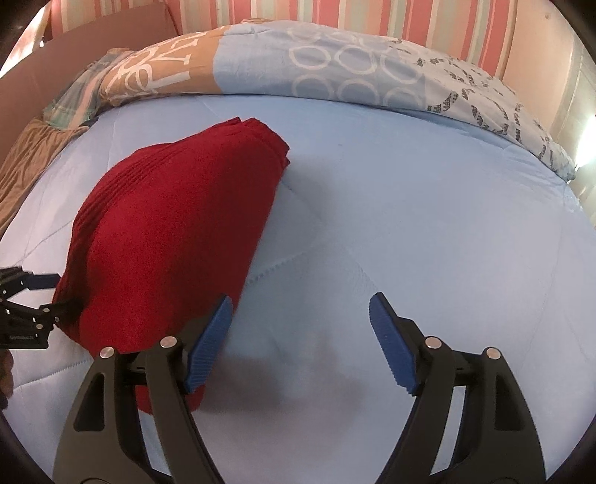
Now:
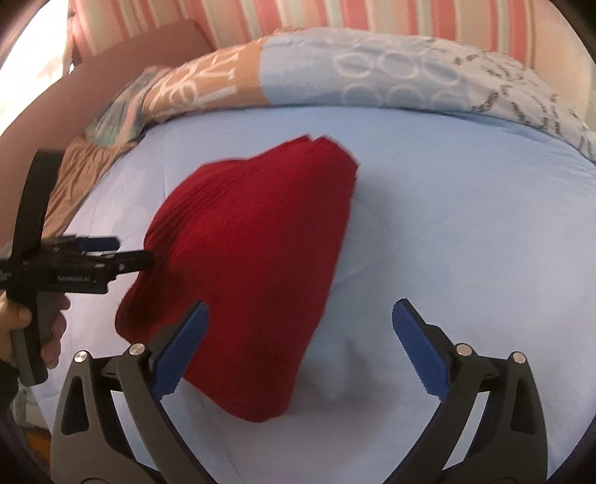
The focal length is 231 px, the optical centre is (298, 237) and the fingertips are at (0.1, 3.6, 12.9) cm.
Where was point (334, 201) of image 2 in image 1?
[257, 186]
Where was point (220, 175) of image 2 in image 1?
[145, 159]
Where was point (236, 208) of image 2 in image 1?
[151, 194]
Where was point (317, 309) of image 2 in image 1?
[232, 298]
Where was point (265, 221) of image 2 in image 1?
[178, 207]
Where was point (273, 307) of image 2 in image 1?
[182, 293]
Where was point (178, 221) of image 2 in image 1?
[99, 208]
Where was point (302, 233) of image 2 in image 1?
[217, 217]
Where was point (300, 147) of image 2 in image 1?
[229, 128]
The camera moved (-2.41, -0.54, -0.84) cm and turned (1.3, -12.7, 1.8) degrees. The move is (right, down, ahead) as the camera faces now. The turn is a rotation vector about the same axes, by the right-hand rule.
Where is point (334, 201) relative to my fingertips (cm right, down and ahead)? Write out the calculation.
In image 1: (257, 186)
Lens distortion: too large to triangulate
Estimated depth ≈ 20.2 cm
Right of the camera ≈ 3.2 cm
Down from the camera ≈ -3.3 cm
Offset = (right, down, depth) − fingertips = (3.2, -3.3, 20.2) − (0.1, 3.6, 12.9) = (3.1, -6.9, 7.3) cm
Between the fingers? no
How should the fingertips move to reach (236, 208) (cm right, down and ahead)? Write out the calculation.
In image 1: (151, 194)
Lens distortion: too large to triangulate
Estimated depth ≈ 18.3 cm
Right of the camera ≈ -5.1 cm
Down from the camera ≈ -2.4 cm
Offset = (right, down, depth) − fingertips = (-5.1, -2.4, 18.3) − (0.1, 3.6, 12.9) = (-5.2, -6.0, 5.4) cm
Between the fingers? no
